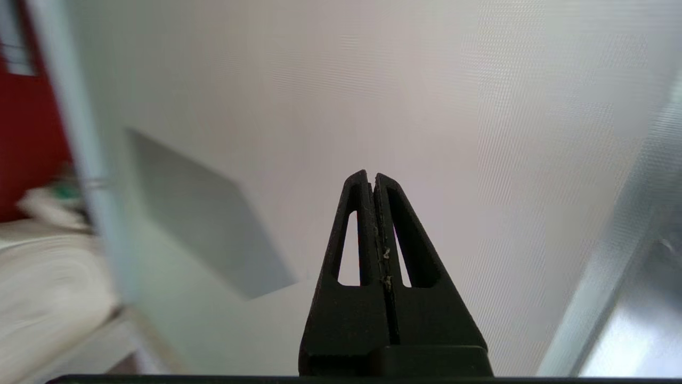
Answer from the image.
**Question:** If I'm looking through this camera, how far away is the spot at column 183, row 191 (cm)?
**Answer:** 42.3 cm.

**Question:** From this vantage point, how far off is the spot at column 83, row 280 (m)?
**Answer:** 0.552 m.

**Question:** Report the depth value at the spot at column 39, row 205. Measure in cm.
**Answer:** Estimated at 53.4 cm.

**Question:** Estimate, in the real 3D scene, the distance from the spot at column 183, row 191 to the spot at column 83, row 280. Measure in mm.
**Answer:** 296 mm or so.

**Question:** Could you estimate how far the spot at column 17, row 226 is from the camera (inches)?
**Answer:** Approximately 19.9 in.

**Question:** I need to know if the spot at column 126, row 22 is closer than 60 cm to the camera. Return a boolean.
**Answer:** true

